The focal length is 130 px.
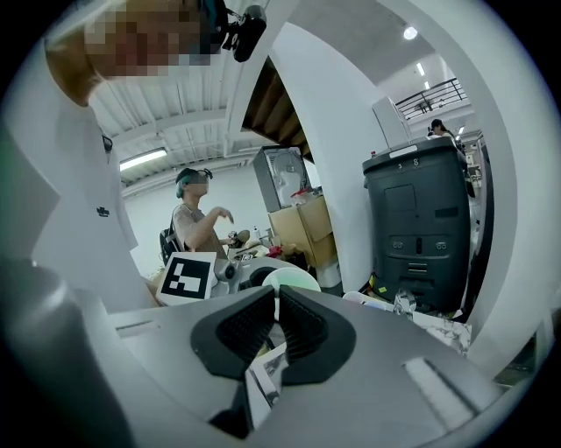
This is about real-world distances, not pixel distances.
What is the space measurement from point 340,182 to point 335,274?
793 mm

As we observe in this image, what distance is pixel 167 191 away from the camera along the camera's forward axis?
2391mm

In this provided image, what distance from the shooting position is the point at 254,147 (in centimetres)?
250.8

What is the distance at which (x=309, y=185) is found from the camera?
5.449ft

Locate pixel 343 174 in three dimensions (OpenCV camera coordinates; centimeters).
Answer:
(40.8, -31.4, 78.4)

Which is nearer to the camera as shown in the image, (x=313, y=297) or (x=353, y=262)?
(x=313, y=297)

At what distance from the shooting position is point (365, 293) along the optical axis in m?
0.82

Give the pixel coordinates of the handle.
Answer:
[275,308]

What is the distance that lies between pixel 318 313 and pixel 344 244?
2.759ft

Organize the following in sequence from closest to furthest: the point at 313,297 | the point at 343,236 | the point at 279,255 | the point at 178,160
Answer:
the point at 313,297, the point at 343,236, the point at 279,255, the point at 178,160

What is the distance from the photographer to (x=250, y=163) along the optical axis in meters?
3.00

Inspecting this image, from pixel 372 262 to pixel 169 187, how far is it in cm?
372.2

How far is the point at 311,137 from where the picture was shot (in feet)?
2.44

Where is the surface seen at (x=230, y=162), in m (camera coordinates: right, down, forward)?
(-1.099, -1.350, 2.696)

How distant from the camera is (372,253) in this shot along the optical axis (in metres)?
0.93

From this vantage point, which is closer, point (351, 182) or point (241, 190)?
point (351, 182)

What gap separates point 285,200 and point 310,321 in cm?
148.9

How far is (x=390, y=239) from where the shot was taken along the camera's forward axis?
593 millimetres
